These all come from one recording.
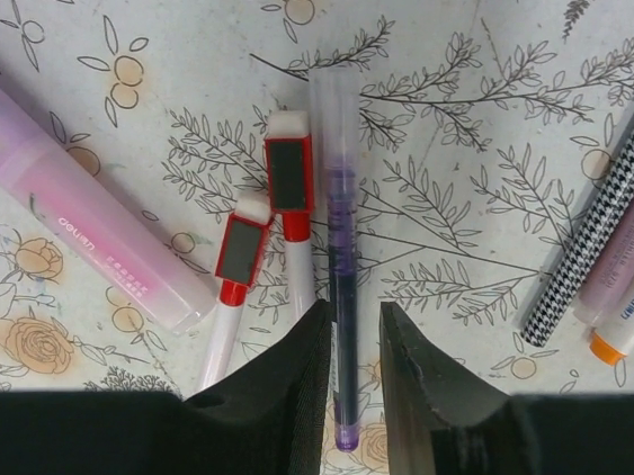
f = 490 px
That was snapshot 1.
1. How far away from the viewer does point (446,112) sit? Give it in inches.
5.8 inches
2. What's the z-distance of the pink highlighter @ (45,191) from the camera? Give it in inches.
6.4 inches
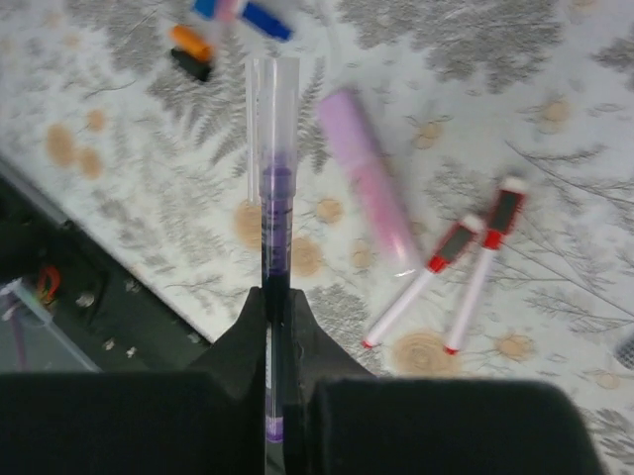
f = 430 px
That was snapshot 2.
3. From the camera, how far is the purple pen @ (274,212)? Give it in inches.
5.0 inches
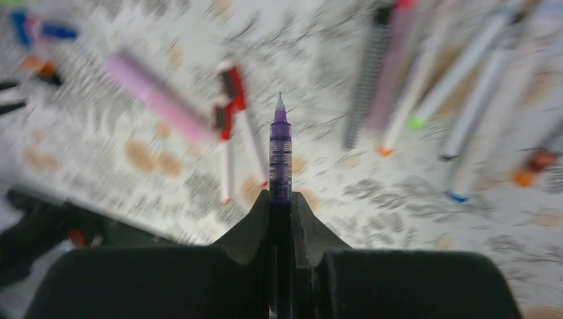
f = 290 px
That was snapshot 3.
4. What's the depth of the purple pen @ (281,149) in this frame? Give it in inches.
4.7 inches
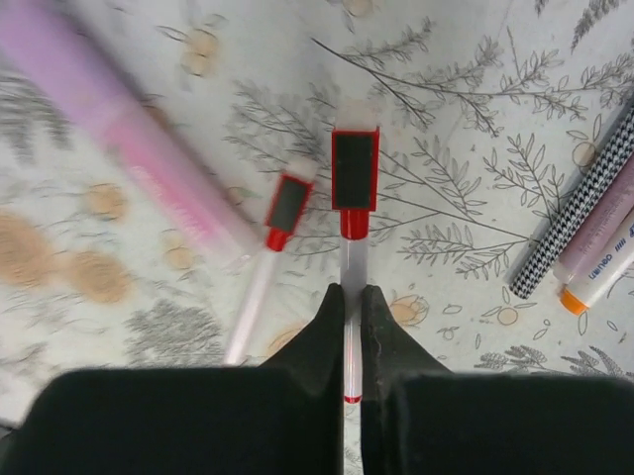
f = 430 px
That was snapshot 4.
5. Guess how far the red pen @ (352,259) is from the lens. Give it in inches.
5.3 inches
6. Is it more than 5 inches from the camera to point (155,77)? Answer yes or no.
Yes
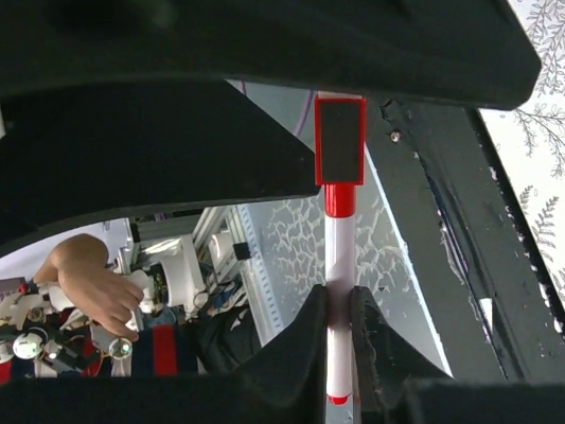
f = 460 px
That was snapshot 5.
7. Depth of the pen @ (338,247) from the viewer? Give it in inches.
5.2 inches
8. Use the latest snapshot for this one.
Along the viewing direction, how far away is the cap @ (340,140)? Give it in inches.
4.7 inches
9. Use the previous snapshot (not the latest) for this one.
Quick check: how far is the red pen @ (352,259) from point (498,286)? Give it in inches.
3.3 inches
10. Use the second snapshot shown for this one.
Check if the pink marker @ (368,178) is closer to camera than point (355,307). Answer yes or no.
Yes
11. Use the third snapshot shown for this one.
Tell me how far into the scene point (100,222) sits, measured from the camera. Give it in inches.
16.2 inches
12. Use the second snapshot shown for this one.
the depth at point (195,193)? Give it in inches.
12.8 inches
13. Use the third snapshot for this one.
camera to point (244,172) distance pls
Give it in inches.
10.6 inches
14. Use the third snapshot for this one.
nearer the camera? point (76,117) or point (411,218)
Point (411,218)
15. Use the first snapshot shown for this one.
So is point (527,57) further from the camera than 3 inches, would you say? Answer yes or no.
Yes
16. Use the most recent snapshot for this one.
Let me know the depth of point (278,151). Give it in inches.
6.0 inches
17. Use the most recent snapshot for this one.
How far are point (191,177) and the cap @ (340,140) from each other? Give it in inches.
1.8 inches
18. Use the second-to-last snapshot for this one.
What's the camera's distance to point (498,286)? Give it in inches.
7.2 inches
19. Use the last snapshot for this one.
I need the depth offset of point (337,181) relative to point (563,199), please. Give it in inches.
-5.7 inches
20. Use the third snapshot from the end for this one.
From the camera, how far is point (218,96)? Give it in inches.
9.4 inches
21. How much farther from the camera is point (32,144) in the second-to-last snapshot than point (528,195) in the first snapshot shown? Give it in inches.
1.4 inches
